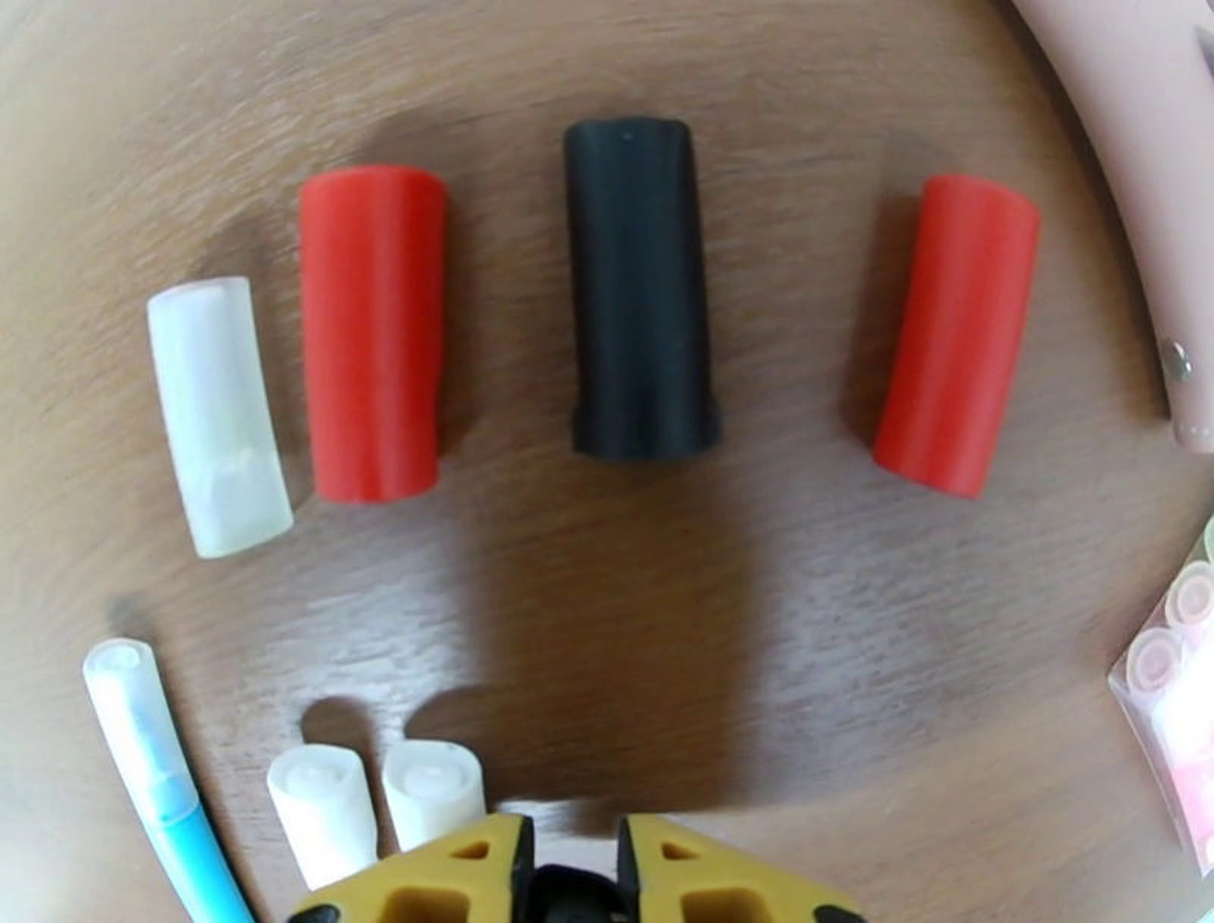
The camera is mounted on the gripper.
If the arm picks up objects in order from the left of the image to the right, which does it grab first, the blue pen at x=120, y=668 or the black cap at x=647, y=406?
The blue pen.
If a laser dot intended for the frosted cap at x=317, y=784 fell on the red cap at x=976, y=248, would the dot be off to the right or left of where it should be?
Right.
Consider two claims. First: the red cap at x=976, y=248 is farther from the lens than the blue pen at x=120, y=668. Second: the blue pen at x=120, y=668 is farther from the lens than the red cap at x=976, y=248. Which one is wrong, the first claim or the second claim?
The first claim.
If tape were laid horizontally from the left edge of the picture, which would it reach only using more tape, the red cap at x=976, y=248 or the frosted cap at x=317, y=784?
The red cap.
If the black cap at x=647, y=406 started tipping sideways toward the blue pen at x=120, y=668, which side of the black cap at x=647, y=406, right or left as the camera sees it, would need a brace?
Left.
